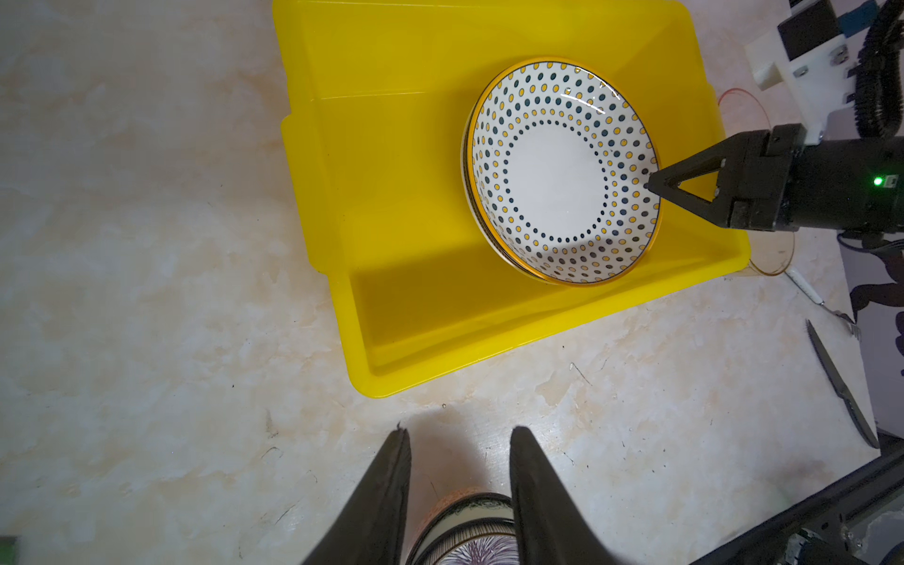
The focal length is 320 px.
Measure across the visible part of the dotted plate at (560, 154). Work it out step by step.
True size ≈ 19.8 cm
Edge pixels: (556, 60), (565, 283)
Size in the image = √((565 − 556)² + (283 − 60)²) = 223 px
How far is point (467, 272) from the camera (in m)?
0.311
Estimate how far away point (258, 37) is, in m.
0.276
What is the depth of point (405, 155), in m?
0.304
